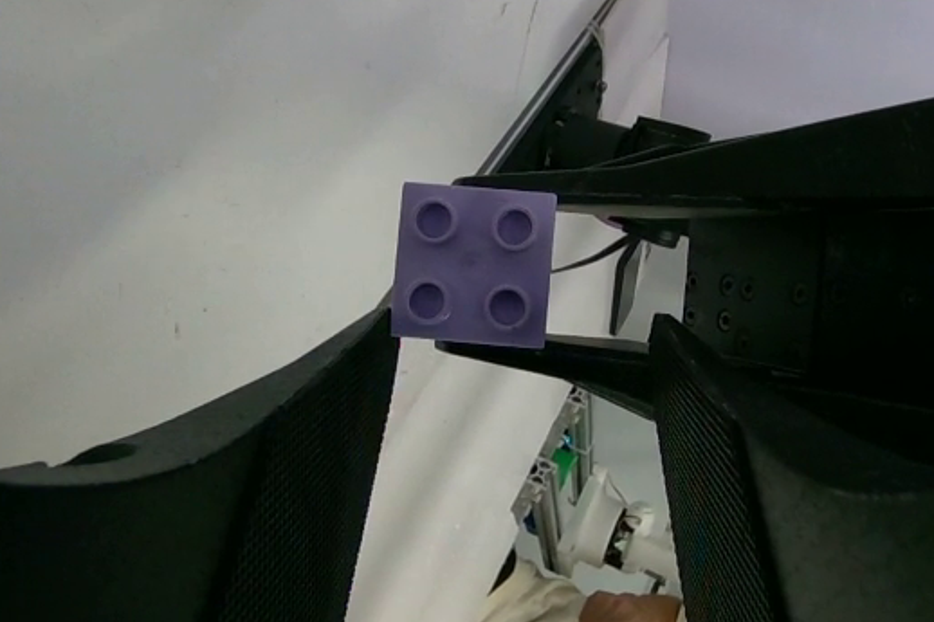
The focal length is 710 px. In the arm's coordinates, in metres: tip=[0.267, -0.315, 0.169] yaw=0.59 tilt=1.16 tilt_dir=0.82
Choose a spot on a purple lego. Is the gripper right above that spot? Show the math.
Purple lego: pixel (475, 246)
Where the gripper would land: (28, 152)
Offset right in the picture ≈ 0.000 m
Offset up in the picture ≈ 0.018 m (measured parallel to the ground, though from here the point appears below the landing spot)
Picture right, in the arm's axes = (cos(yaw), sin(yaw)) = (cos(0.59), sin(0.59)) = (0.831, 0.556)
Picture up, in the arm's axes = (-sin(yaw), cos(yaw)) = (-0.556, 0.831)
Move = offset right × picture right + offset up × picture up = 0.000 × (0.831, 0.556) + 0.018 × (-0.556, 0.831) = (-0.010, 0.015) m
Goal = tip + move = (0.267, -0.315) + (-0.010, 0.015) = (0.257, -0.300) m
Length of the move = √((-0.010)² + 0.015²) = 0.018 m
Lined up (within 0.02 m)? 0.018 < 0.02, so yes
